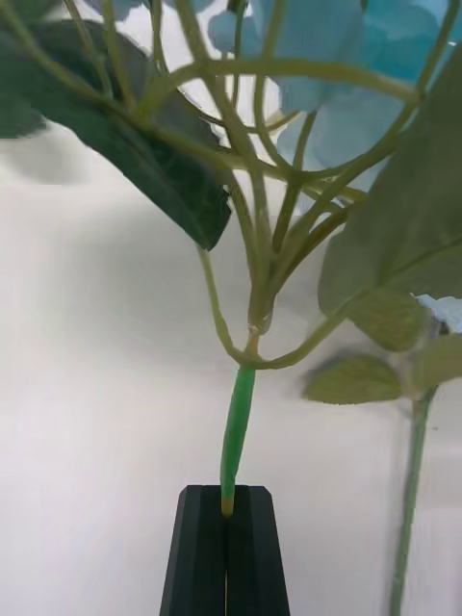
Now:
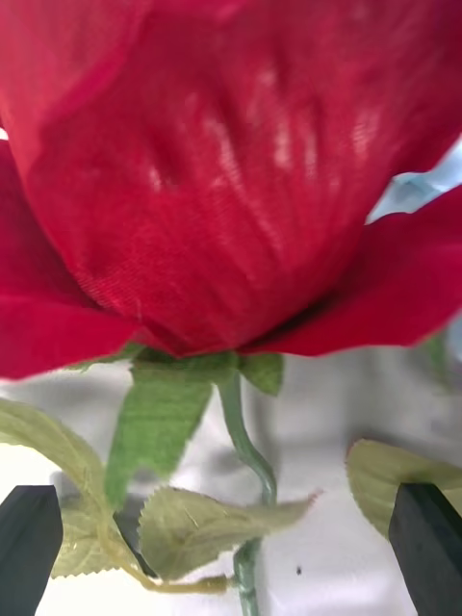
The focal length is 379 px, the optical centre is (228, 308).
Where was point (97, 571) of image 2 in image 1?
[352, 402]
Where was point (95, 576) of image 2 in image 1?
[350, 405]
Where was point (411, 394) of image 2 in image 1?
out of view
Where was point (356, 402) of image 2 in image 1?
out of view
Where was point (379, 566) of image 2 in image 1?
out of view
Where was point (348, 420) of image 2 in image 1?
out of view
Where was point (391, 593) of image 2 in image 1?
out of view
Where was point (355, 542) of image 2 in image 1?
out of view
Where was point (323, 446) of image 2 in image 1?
out of view
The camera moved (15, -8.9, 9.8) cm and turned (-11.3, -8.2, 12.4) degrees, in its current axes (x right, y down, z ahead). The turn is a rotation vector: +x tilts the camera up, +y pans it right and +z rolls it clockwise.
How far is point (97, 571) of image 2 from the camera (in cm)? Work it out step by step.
Match in image 1: (352, 402)
Lens distortion: too large to triangulate
Estimated depth ≈ 11.5 cm
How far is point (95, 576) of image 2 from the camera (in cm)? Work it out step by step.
Match in image 1: (350, 405)
Lens distortion: too large to triangulate
Estimated depth ≈ 11.6 cm
